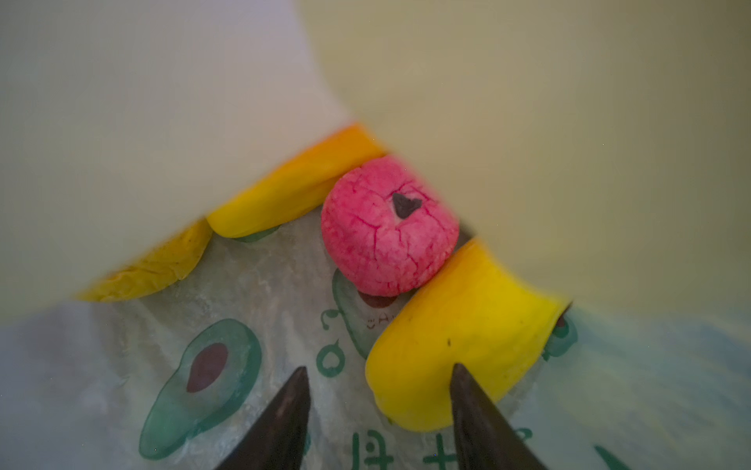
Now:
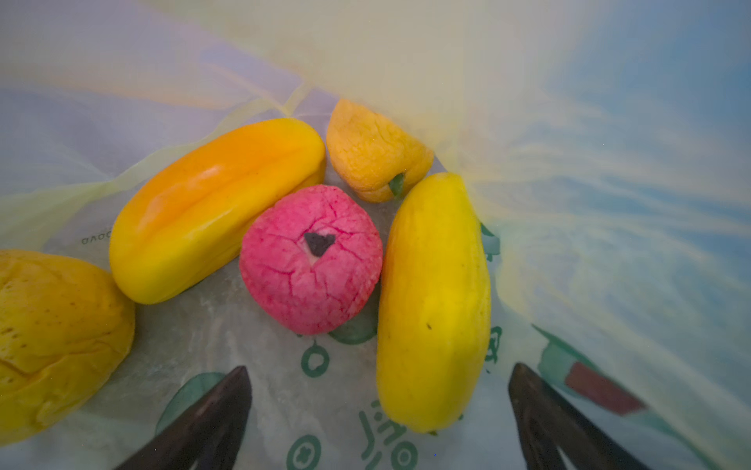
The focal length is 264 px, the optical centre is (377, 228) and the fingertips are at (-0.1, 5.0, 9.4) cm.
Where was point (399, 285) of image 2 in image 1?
[456, 272]
